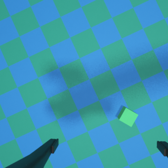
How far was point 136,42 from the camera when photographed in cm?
29.9

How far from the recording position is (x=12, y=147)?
326mm

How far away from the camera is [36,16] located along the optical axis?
32.5 centimetres

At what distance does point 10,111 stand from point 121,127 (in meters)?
0.250

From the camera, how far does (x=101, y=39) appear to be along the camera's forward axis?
0.308m

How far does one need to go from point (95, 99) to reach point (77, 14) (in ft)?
0.641

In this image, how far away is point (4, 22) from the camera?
0.332m

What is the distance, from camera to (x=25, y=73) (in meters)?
0.325

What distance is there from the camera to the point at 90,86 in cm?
30.9

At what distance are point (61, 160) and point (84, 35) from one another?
0.281 metres

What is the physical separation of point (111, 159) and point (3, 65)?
0.320m

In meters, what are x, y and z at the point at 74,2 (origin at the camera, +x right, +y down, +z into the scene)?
(-0.020, -0.182, 0.316)

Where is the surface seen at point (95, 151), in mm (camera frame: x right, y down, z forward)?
(26, 148, 305)

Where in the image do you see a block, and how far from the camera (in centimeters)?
[127, 116], 27.2 centimeters

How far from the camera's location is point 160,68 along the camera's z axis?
29.3cm
